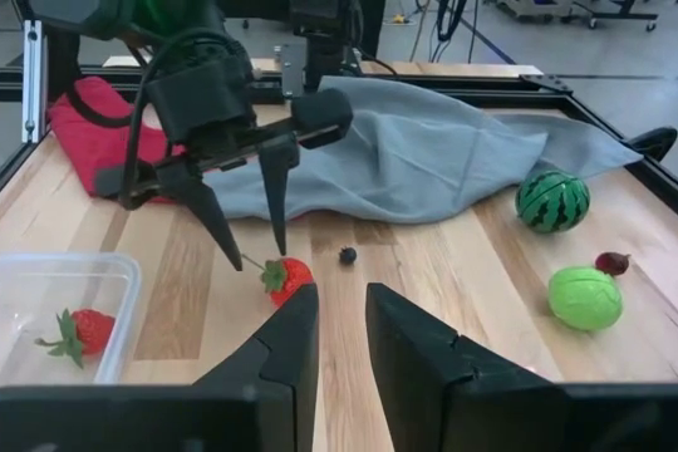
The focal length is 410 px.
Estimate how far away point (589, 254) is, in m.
0.389
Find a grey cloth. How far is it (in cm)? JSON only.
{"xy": [430, 155], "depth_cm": 45.9}
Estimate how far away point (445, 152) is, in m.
0.465
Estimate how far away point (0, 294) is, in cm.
32.4
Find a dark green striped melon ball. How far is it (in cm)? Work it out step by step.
Location: (551, 201)
Opposite edges: (553, 171), (553, 231)
Size in pixels = 231 - 171 = 60 px
Real size ≈ 5.7 cm
Depth = focal length * real size / size in pixels = 410 * 5.7 / 60 = 39.0 cm
